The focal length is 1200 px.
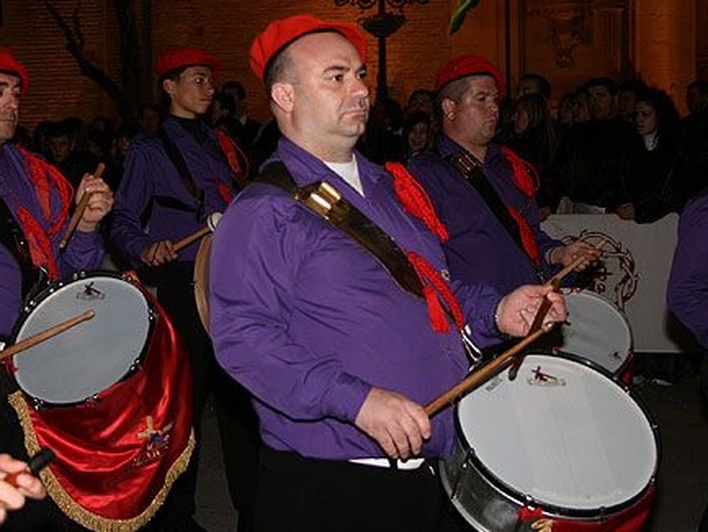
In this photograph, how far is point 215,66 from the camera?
6.67m

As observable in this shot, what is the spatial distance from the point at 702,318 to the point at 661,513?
2063mm

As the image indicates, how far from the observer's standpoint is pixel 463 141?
18.6 ft

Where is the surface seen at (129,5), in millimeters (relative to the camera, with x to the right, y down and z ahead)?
(-4538, -5270, 23934)

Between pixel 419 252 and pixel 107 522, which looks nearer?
pixel 419 252

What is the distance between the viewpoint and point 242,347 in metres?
3.13

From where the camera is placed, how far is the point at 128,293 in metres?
4.64

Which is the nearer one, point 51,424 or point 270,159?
point 270,159

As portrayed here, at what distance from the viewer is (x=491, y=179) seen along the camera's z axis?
18.7 feet

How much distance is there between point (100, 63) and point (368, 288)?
2236cm

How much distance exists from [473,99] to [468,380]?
2.78m

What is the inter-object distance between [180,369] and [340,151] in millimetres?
1735

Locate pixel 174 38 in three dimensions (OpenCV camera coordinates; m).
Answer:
(-3.70, -4.68, 24.36)

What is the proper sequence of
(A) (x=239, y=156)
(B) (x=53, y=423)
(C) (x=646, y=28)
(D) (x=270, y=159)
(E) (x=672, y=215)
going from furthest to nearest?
(C) (x=646, y=28) → (E) (x=672, y=215) → (A) (x=239, y=156) → (B) (x=53, y=423) → (D) (x=270, y=159)

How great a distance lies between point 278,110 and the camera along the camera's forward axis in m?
3.50

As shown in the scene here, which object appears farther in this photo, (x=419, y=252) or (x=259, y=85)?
(x=259, y=85)

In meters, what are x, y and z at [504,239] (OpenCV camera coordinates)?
(0.68, -0.12, 5.49)

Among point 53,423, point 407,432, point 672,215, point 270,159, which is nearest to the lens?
point 407,432

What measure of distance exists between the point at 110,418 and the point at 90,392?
0.15 meters

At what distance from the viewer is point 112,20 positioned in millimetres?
24496

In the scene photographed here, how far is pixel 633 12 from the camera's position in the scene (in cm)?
2208

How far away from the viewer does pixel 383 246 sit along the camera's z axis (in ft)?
10.8

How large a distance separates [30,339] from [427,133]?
7.89 metres
